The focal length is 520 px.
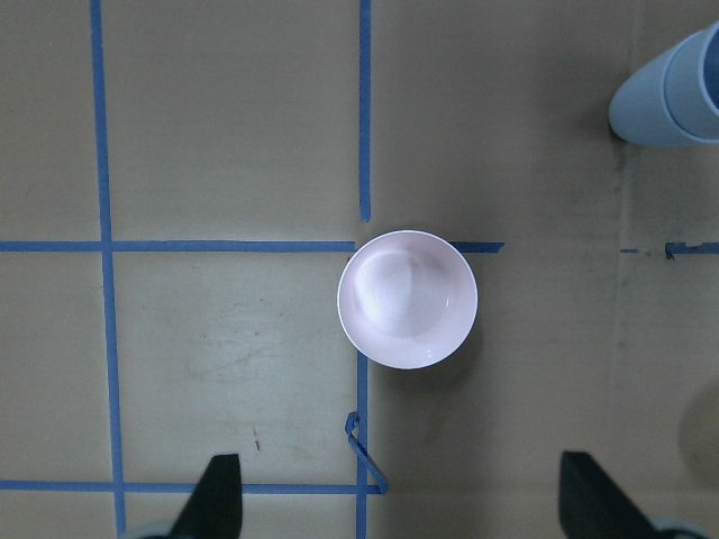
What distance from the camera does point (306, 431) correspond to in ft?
1.651

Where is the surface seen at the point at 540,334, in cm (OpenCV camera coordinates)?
(16.6, 6.2, 49.0)

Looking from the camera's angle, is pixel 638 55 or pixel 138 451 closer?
pixel 638 55

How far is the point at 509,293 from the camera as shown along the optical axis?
0.485 metres

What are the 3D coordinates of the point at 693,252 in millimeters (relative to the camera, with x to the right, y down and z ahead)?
(304, -15, 479)

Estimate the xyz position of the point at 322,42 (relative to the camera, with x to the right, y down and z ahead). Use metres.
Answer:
(-0.037, -0.200, 0.459)

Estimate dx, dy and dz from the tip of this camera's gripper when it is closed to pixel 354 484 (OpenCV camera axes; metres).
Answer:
(-0.022, 0.153, 0.349)

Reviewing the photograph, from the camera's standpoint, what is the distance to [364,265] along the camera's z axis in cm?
47.6

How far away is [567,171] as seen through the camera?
47.1 cm

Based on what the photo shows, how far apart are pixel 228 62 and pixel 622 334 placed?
440mm

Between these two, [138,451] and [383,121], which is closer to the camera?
[383,121]

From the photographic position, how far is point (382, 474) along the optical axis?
0.508 metres

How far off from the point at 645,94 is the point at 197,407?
18.47 inches

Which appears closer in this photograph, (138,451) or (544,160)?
(544,160)

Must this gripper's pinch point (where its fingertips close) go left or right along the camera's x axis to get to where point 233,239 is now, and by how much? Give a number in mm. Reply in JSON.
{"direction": "left", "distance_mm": 133}

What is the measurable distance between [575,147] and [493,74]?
0.325 feet

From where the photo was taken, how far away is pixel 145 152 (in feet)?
1.549

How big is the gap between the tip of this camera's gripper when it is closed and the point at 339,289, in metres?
0.293

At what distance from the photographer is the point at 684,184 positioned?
47.2 cm

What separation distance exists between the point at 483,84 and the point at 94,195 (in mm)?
367

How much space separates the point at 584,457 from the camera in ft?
0.451

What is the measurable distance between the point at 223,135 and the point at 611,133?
350 mm

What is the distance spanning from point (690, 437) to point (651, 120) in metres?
0.313

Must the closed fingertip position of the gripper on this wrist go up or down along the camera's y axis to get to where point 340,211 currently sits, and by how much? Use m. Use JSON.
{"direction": "up", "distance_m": 0.111}

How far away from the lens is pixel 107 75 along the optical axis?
0.464 metres
